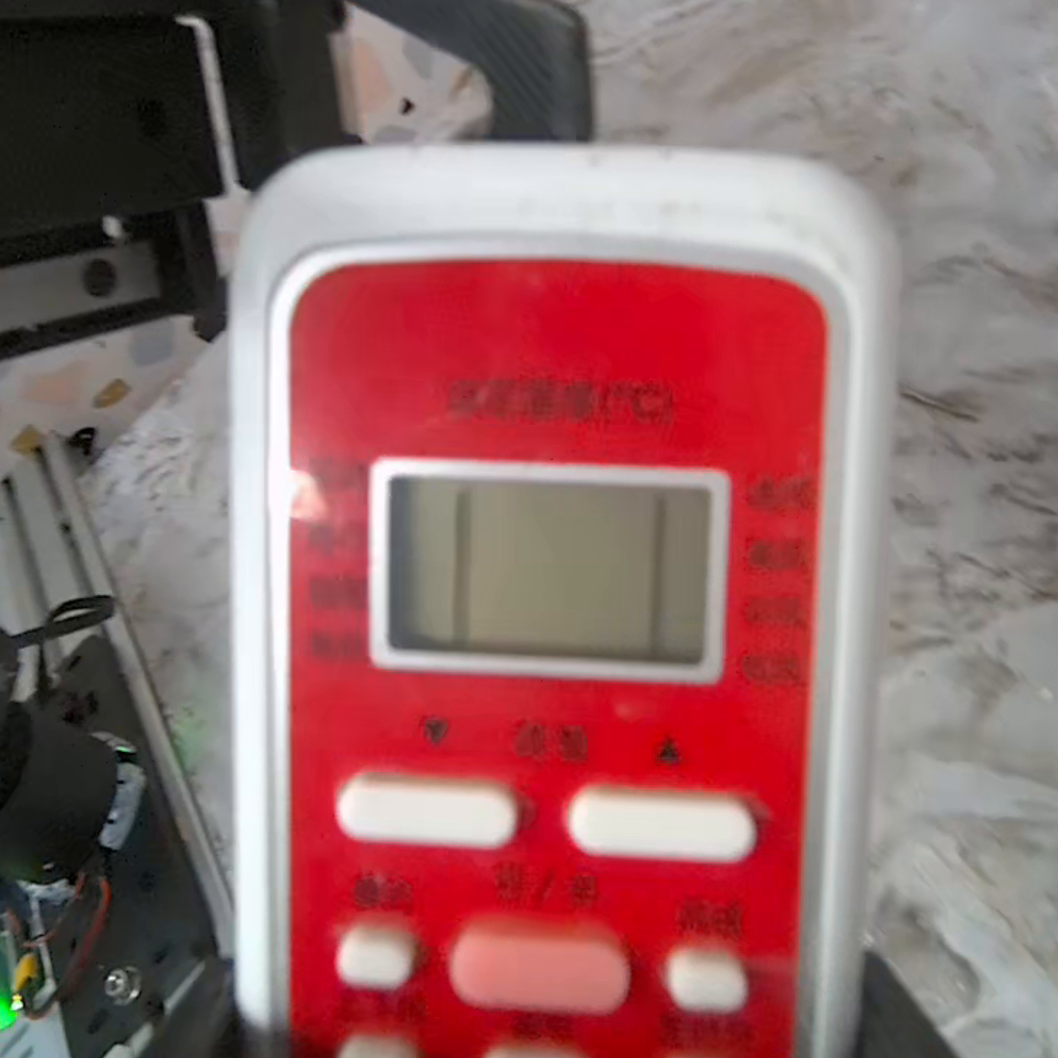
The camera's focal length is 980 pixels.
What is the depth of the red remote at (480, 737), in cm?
7.8
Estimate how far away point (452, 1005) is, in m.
0.079
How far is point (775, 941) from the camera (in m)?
0.076
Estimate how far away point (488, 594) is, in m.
0.076
